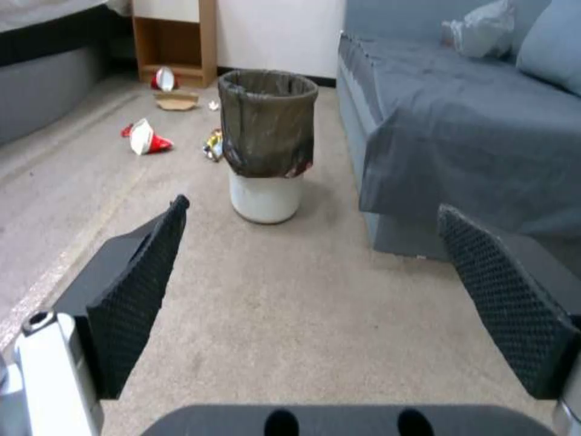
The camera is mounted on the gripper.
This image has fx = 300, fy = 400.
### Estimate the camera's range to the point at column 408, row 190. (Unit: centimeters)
Somewhere near 62.4 cm.

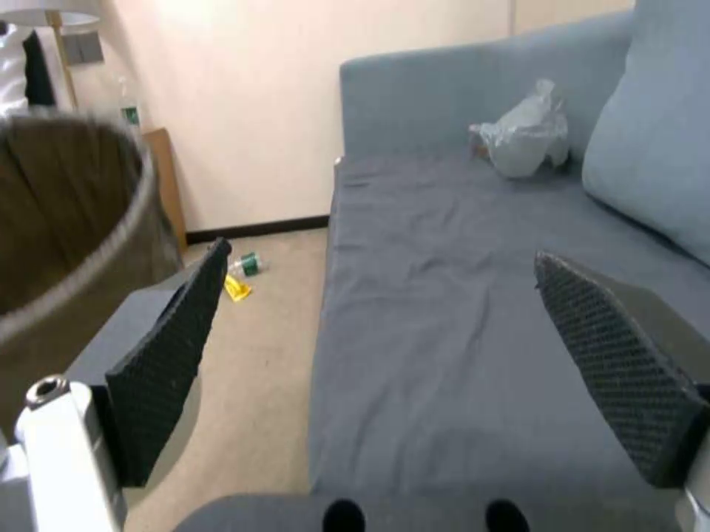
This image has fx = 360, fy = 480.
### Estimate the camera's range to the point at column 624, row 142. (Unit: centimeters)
Somewhere near 66.6 cm.

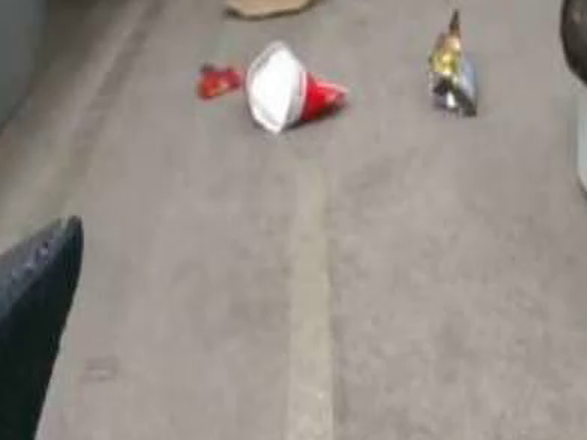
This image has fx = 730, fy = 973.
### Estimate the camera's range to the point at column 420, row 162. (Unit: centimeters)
Somewhere near 95.6 cm.

